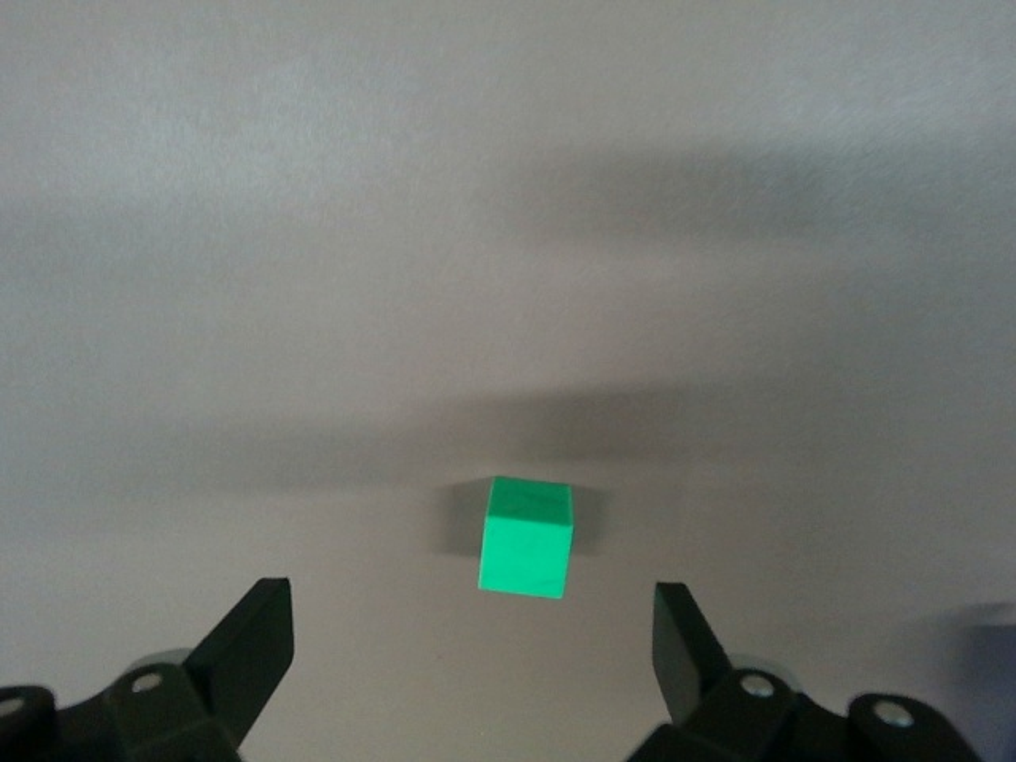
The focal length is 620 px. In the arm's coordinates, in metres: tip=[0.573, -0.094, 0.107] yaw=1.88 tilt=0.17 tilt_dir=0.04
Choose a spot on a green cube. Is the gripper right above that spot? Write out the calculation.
Green cube: pixel (527, 538)
Spot straight below the gripper: (495, 499)
Offset right in the picture: about 0.012 m
Offset up in the picture: about -0.011 m
Picture right, in the arm's axes = (cos(yaw), sin(yaw)) = (cos(1.88), sin(1.88)) = (-0.304, 0.953)
Picture up, in the arm's axes = (-sin(yaw), cos(yaw)) = (-0.953, -0.304)
Move = offset right * picture right + offset up * picture up = 0.012 * (-0.304, 0.953) + (-0.011) * (-0.953, -0.304) = (0.007, 0.015) m
New position = tip + move = (0.573, -0.094) + (0.007, 0.015) = (0.580, -0.079) m
Length of the move = sqrt(0.007^2 + 0.015^2) = 0.017 m
Lined up (within 0.02 m)? 0.017 < 0.02, so yes
